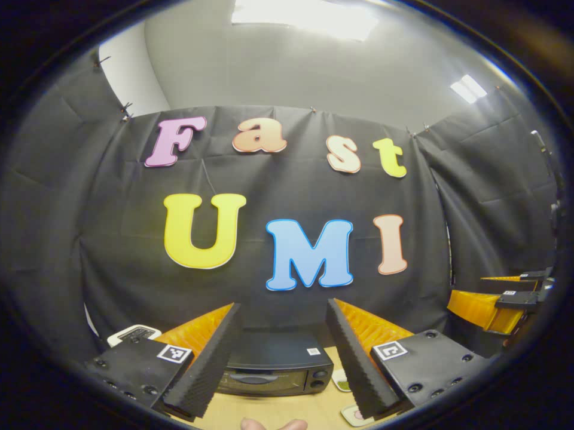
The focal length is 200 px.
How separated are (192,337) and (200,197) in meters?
0.75

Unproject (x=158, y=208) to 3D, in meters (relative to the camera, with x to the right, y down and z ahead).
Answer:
(-0.556, -0.038, 0.697)

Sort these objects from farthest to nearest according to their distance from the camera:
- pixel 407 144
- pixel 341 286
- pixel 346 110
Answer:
pixel 346 110
pixel 407 144
pixel 341 286

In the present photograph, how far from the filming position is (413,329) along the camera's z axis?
0.66m

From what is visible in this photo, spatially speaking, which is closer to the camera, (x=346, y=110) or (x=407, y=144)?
(x=407, y=144)

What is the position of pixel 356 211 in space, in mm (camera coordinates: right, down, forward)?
(318, -21, 831)

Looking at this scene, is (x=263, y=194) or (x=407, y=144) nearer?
(x=263, y=194)

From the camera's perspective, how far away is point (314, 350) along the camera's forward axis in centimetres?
41.6

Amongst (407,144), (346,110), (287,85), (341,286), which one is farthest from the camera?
(346,110)

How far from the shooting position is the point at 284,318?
2.196ft

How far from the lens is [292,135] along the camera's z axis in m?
0.90

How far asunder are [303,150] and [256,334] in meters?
0.91

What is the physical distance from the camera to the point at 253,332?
63.3 centimetres

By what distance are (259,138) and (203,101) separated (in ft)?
7.09

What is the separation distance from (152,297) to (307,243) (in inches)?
28.36

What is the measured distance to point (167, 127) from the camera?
0.81 metres

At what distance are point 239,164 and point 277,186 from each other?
0.21 m

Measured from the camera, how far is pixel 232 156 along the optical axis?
32.55 inches

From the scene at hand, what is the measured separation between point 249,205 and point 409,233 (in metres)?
0.81

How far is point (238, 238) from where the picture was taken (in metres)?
0.73

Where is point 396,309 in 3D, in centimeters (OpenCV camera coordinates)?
(54.9, 52.0, 72.1)

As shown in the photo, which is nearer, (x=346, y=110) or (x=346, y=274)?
(x=346, y=274)

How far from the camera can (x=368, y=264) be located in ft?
2.52
